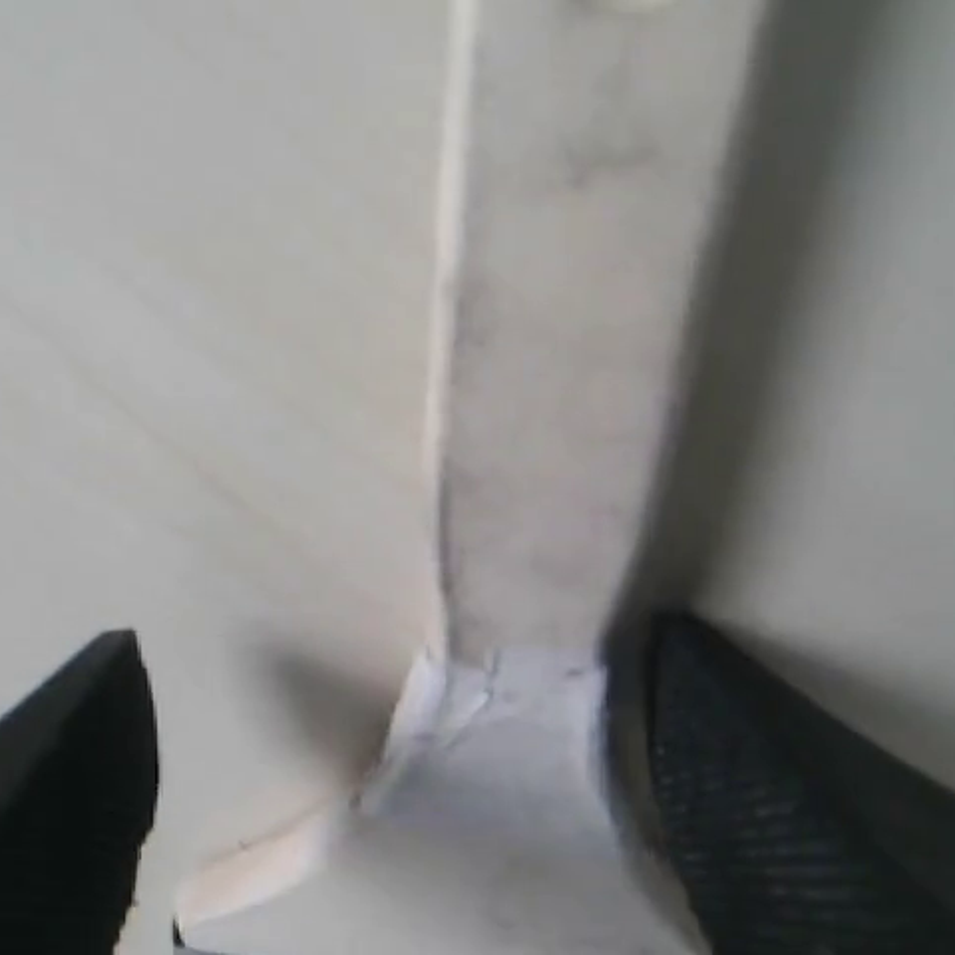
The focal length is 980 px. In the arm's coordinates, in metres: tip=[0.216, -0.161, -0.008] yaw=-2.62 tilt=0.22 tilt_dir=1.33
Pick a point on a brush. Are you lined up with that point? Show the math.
Brush: at (575, 398)
Going straight down, the gripper lands at: (412, 663)
Error right in the picture ≈ 0.016 m
Error up in the picture ≈ 0.040 m
Picture right, in the arm's axes = (cos(yaw), sin(yaw)) = (cos(-2.62), sin(-2.62)) = (-0.867, -0.498)
Picture up, in the arm's axes = (-sin(yaw), cos(yaw)) = (0.498, -0.867)
Move = error right · picture right + error up · picture up = 0.016 · (-0.867, -0.498) + 0.040 · (0.498, -0.867) = (0.006, -0.043) m
Goal = tip + move = (0.216, -0.161) + (0.006, -0.043) = (0.222, -0.204) m
Length of the move = √(0.006² + (-0.043)²) = 0.043 m
Lined up (within 0.02 m)? 0.043 ≥ 0.02, so no
